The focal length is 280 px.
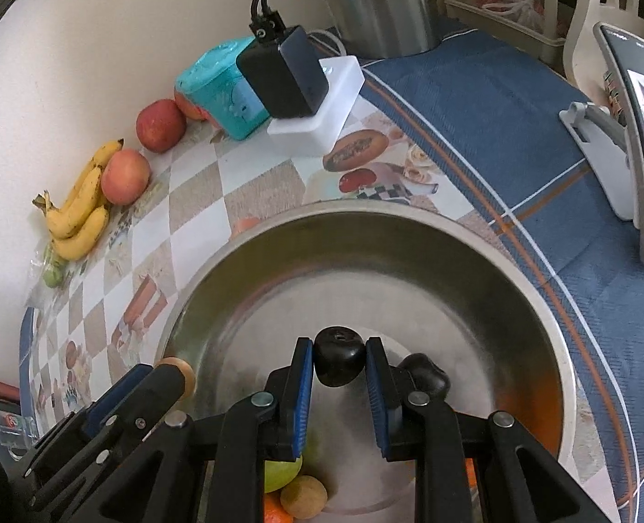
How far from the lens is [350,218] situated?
145 mm

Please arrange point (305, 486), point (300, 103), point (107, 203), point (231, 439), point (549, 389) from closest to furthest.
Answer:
point (231, 439), point (549, 389), point (305, 486), point (300, 103), point (107, 203)

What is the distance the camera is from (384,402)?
0.08 metres

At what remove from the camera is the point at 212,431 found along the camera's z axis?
6.8 cm

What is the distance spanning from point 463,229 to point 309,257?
8.7 centimetres

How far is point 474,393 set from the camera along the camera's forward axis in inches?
4.50

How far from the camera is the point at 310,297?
0.545ft

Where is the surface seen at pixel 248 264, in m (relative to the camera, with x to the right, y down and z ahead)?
(-0.044, 0.001, 0.165)

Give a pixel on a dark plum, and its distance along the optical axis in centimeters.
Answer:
[339, 360], 11.1 centimeters

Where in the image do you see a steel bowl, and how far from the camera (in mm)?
(544, 324), 88 mm

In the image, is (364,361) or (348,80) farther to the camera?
(348,80)

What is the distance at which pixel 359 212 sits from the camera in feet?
0.46

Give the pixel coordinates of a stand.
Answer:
(606, 164)

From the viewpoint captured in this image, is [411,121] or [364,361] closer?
[364,361]

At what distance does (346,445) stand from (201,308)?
119 millimetres

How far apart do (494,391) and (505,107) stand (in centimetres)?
21.5

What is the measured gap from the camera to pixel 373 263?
15.4cm

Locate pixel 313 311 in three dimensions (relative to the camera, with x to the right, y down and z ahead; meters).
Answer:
(-0.005, 0.029, 0.163)

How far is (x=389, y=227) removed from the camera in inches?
5.43
